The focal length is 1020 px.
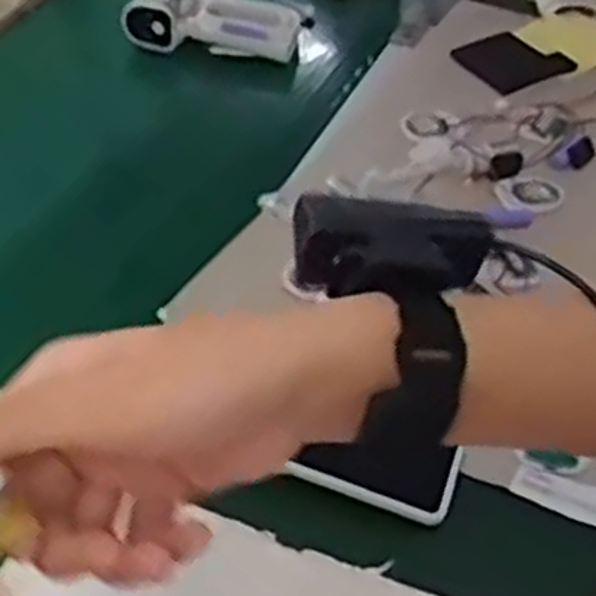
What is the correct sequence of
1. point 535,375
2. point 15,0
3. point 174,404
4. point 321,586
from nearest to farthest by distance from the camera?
point 174,404, point 535,375, point 321,586, point 15,0

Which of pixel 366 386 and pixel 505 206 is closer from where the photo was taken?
pixel 366 386

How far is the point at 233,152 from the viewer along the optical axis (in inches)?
49.52

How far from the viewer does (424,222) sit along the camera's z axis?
0.369m

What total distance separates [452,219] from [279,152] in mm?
893

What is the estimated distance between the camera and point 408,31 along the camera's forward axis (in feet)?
3.544

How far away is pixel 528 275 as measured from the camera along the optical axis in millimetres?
768

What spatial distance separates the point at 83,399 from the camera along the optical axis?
0.311m

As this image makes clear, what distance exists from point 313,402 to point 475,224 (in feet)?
0.310

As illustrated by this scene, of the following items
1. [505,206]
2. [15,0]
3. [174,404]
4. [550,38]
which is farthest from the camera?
[15,0]

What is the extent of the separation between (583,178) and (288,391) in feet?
2.078

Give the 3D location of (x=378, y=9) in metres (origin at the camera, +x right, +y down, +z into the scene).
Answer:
(0.095, -0.341, 1.194)

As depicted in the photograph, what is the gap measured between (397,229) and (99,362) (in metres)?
0.115

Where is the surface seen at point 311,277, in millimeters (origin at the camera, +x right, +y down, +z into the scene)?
(5, -8, 383)

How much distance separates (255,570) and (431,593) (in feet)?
0.342

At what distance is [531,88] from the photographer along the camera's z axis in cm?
98.5

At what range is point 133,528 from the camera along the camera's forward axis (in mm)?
343

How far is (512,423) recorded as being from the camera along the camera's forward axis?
378mm

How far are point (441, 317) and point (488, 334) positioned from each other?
0.024m

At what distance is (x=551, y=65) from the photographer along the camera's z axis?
1050mm

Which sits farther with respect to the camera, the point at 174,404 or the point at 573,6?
the point at 573,6

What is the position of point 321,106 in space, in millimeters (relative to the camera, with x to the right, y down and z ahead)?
(28, -221, 1172)
